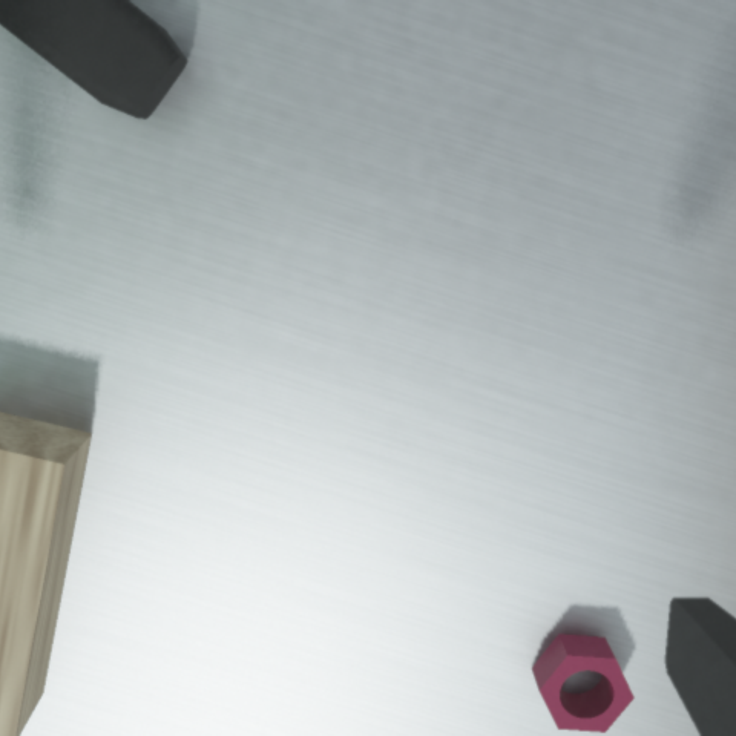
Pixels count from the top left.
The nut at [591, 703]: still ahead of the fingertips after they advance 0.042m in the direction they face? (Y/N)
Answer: Y
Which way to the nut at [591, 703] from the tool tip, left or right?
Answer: Right, I think.
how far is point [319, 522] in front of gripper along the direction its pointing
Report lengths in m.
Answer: 0.061m along the approach axis.
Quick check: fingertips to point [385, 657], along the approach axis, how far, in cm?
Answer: 6.1cm along the approach axis.
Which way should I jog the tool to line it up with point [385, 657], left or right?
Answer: Hmm, right.
